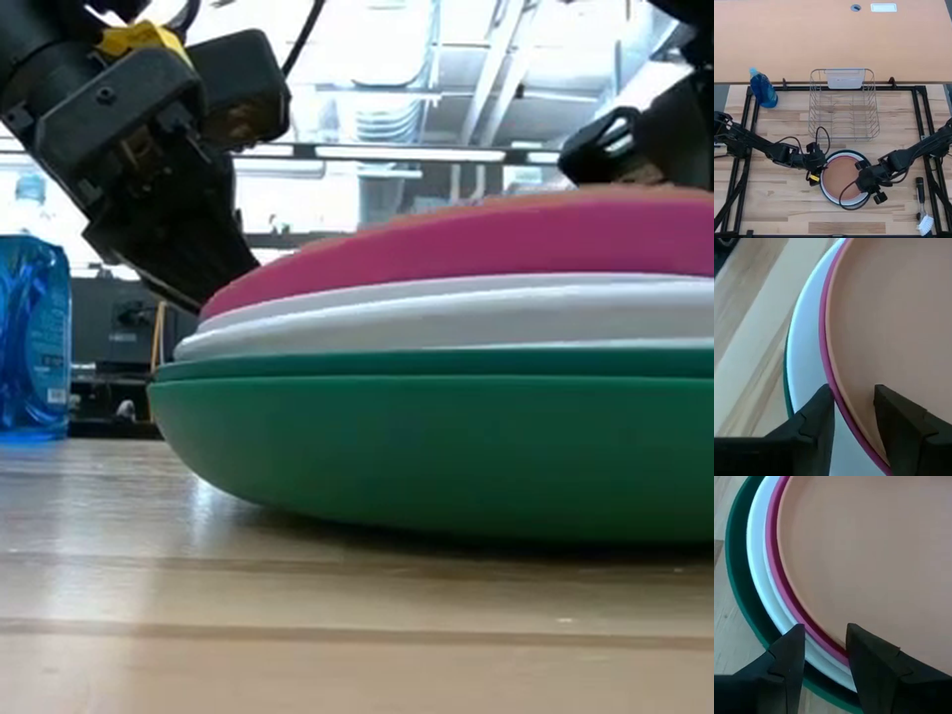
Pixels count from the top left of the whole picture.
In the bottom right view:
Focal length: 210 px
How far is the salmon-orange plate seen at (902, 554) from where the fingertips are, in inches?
The fingertips are 3.0 in from the salmon-orange plate seen at (902, 554).

